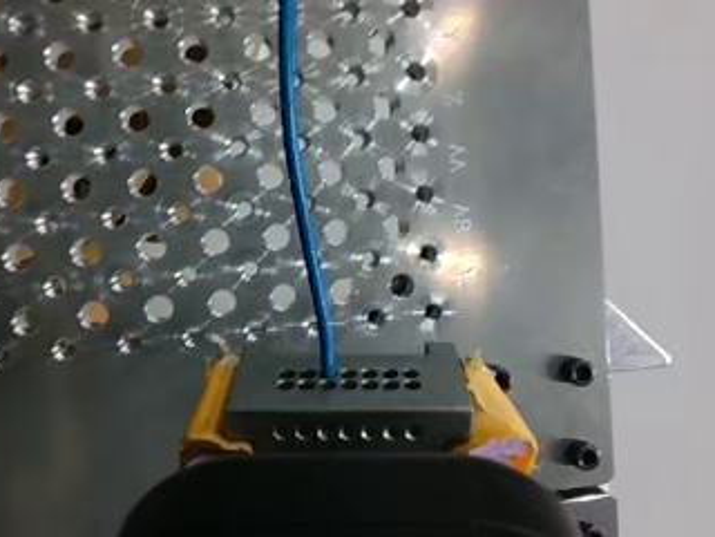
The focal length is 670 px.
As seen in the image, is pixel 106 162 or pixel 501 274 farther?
pixel 501 274

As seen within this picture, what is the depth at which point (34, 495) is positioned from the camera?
0.694 feet

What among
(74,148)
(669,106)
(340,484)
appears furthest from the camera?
(669,106)

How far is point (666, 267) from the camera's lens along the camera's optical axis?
0.262 m

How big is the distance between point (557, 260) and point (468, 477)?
0.554 feet

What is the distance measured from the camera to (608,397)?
0.791 feet

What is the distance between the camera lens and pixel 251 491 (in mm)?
75

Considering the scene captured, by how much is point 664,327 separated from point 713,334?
21 mm

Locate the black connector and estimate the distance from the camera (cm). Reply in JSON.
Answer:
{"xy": [349, 394], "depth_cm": 11.2}

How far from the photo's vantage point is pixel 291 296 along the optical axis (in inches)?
8.70

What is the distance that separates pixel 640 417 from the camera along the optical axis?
26.4 centimetres

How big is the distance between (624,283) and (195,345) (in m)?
0.161

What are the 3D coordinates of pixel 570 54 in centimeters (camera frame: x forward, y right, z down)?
(23.2, 7.2, -7.2)

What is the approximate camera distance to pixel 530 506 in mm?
76

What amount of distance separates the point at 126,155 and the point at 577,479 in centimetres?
18.9

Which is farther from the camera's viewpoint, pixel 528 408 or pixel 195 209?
pixel 528 408

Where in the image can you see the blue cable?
(302, 200)

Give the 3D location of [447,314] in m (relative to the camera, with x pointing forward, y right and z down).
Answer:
(0.230, 0.031, 0.016)

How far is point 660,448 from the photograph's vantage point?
10.49 inches
